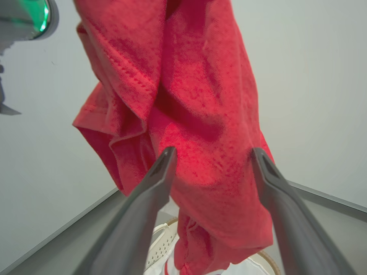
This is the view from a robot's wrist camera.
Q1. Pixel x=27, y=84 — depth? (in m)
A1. 0.430 m

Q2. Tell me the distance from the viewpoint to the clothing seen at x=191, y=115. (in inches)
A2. 4.4 in

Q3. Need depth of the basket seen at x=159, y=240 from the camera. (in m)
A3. 0.467 m

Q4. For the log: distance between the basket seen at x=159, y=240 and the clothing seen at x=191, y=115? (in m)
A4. 0.449 m

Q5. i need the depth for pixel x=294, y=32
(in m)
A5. 0.444 m

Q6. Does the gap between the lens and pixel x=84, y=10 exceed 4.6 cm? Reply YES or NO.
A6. YES

